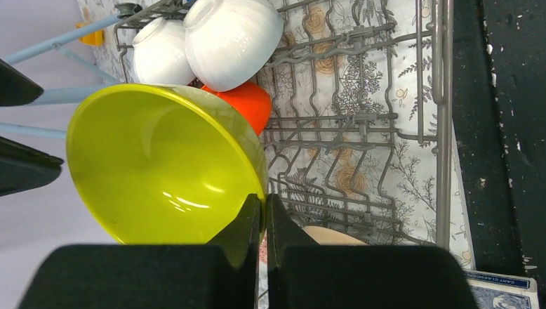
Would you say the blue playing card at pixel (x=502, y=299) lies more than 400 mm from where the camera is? no
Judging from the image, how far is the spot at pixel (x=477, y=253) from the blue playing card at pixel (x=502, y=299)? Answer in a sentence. It's about 42 mm.
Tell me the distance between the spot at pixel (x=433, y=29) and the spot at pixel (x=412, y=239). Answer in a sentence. My estimate is 211 mm.
